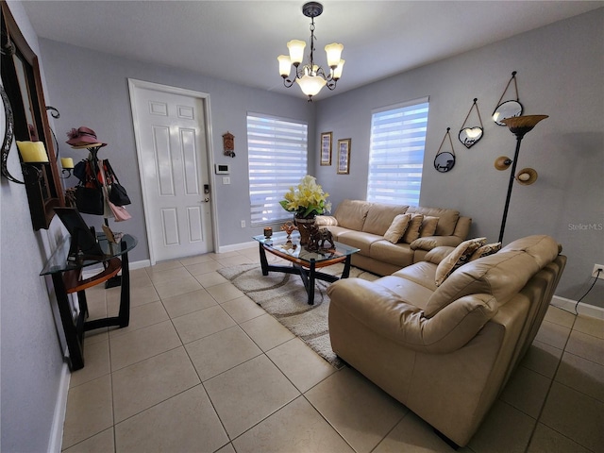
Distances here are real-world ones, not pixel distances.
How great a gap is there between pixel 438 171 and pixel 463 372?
271cm

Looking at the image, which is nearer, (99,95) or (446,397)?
(446,397)

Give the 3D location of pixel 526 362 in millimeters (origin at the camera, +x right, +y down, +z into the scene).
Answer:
(1545, 940, 1731)

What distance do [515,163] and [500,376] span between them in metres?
2.11

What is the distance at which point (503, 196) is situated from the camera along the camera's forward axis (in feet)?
8.77

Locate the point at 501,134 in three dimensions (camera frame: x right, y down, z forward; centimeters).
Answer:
(209, -97, 263)

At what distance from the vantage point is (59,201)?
1976 mm

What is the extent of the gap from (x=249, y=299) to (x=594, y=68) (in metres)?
3.62

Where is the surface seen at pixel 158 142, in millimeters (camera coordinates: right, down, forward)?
(-1891, -1110, 3299)

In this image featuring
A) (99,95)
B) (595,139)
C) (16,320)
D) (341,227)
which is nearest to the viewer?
(16,320)

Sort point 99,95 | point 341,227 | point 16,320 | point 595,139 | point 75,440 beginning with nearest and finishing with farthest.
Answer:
1. point 16,320
2. point 75,440
3. point 595,139
4. point 99,95
5. point 341,227

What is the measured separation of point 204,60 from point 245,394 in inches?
135

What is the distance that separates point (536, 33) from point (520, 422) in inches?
124

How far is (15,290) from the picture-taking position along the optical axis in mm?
1024

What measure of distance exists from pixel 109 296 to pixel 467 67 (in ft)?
15.0

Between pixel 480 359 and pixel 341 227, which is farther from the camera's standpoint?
pixel 341 227

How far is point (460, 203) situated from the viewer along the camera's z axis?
3035 millimetres

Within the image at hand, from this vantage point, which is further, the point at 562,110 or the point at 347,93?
the point at 347,93

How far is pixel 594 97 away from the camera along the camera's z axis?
6.91 feet

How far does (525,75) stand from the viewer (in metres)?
2.44

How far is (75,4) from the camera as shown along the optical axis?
6.52 feet

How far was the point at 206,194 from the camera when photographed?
3.79 m

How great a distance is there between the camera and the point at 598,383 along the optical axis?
5.13 feet
